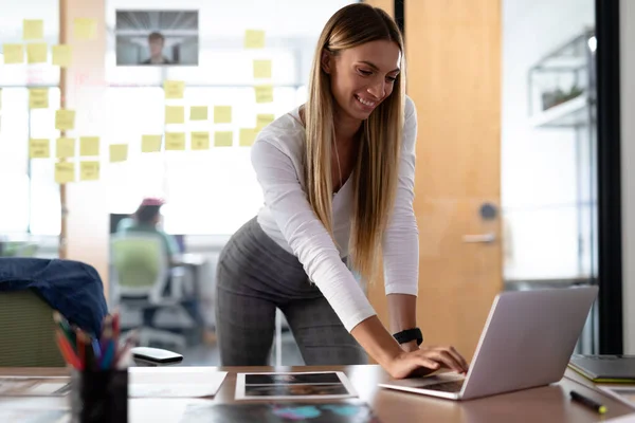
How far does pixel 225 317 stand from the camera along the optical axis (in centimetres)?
184

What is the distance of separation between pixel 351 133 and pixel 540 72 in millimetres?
1900

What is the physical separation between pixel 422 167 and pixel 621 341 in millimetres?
1145

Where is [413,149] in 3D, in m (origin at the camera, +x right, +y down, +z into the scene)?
(0.23, -0.15, 1.77)

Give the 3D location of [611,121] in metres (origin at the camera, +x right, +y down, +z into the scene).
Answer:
(1.28, -0.40, 3.23)

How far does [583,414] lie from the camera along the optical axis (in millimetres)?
1013

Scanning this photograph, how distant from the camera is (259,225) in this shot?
1.85 metres

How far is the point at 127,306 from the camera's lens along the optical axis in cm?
354

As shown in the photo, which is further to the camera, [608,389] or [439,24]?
[439,24]

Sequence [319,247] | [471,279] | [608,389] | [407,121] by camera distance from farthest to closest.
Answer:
[471,279]
[407,121]
[319,247]
[608,389]

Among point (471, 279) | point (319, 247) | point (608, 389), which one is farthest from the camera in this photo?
point (471, 279)

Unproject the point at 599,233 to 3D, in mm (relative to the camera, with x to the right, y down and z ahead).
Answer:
(1245, 96, 3270)

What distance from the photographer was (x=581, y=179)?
333 cm

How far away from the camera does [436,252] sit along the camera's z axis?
10.7ft

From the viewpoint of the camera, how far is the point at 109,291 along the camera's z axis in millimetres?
3408

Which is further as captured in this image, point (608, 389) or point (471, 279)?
point (471, 279)

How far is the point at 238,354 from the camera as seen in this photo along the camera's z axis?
1821 mm

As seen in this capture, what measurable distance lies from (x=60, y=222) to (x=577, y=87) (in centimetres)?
239

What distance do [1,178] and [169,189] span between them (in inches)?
30.5

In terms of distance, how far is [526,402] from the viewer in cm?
108

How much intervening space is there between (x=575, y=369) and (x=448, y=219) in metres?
1.99

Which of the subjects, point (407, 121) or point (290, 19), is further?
point (290, 19)

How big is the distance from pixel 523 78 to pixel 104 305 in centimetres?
229
